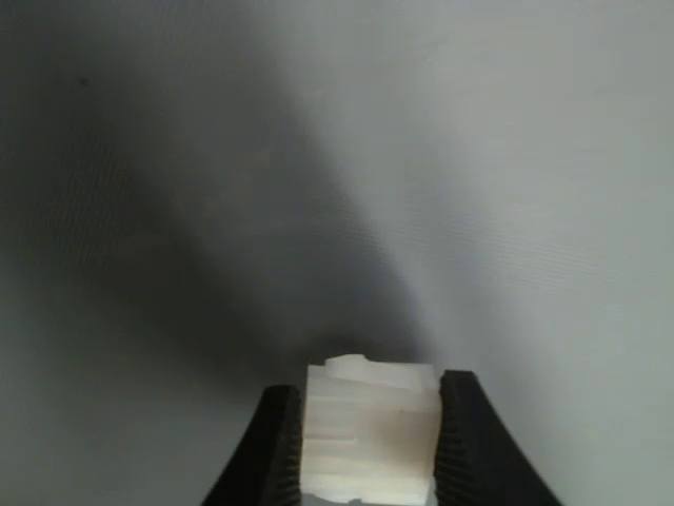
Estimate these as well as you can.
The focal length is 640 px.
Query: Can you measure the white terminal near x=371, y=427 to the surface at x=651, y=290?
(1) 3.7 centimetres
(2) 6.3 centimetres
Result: 2
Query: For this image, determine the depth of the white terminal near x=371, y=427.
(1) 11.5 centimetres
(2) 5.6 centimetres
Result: 1
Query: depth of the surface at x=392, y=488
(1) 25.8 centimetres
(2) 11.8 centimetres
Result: 2
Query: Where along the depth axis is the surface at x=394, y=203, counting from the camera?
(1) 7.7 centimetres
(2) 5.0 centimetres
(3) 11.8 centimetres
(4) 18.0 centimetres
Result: 3
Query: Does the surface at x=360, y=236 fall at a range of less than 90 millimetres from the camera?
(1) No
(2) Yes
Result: 1
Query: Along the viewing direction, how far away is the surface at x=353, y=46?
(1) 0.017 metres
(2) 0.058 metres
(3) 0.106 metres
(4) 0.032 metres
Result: 3
